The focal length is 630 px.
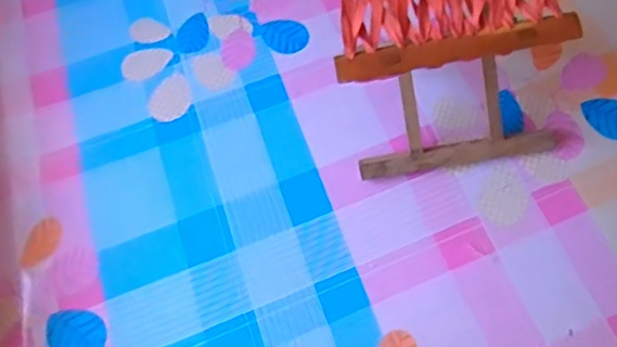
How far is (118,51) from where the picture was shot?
1069mm

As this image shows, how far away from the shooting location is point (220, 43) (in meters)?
1.055

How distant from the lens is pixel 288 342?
2.672 feet

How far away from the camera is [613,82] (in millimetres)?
904

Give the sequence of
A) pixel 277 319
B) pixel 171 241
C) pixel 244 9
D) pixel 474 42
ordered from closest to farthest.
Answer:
pixel 474 42 < pixel 277 319 < pixel 171 241 < pixel 244 9

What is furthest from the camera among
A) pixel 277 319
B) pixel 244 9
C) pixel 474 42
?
pixel 244 9

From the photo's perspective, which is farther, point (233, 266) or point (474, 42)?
point (233, 266)

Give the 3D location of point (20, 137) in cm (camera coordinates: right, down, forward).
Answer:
(-41.9, -5.6, 102.1)

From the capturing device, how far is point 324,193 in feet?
2.954

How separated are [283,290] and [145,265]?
195 millimetres

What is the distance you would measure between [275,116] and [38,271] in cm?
38.0

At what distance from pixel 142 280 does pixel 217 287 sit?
10.4 cm

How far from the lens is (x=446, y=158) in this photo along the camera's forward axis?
2.843 ft

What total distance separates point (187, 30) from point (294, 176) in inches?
13.21

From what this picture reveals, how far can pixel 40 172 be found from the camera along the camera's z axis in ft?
3.259

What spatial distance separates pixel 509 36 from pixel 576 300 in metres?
0.339

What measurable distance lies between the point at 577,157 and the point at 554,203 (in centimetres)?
8.0

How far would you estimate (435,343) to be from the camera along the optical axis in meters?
0.775

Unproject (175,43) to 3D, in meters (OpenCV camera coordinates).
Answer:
(-0.210, -0.211, 1.066)

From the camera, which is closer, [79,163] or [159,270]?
[159,270]

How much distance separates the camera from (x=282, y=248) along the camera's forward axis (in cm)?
87.1

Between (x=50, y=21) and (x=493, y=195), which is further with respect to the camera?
(x=50, y=21)

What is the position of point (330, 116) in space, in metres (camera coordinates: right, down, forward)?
(0.037, -0.089, 0.983)
